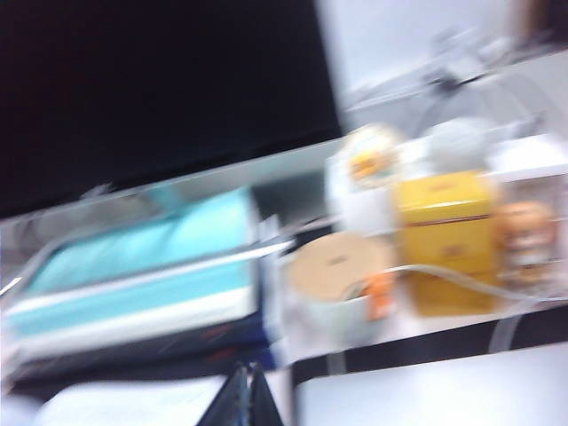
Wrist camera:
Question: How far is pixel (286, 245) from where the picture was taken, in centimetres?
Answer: around 40.9 centimetres

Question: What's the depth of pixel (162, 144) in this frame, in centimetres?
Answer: around 39.5 centimetres

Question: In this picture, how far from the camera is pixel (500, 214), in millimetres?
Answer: around 384 millimetres

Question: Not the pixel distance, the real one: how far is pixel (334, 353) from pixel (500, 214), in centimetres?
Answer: around 20.8 centimetres

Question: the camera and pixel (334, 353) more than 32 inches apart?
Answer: no

